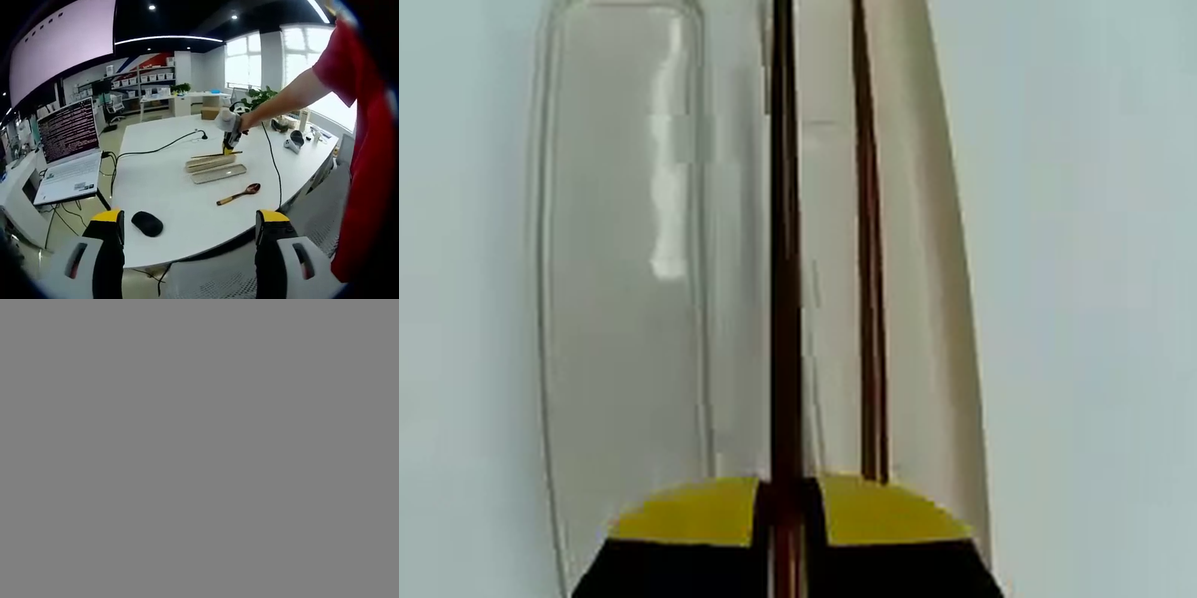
<question>How far is the point at column 557, row 130 away from the point at column 895, row 174? Answer in centimetres. Answer in JSON.</question>
<answer>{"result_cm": 11.2}</answer>
<question>Tell me how far into the scene the point at column 874, row 95 sits, measured from the camera. Answer in centimetres. Answer in JSON.</question>
<answer>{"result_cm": 20.5}</answer>
<question>If you stretched a string from the point at column 1095, row 502 straight to the point at column 554, row 545, how long would it be? Answer in centimetres. Answer in JSON.</question>
<answer>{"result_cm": 19.8}</answer>
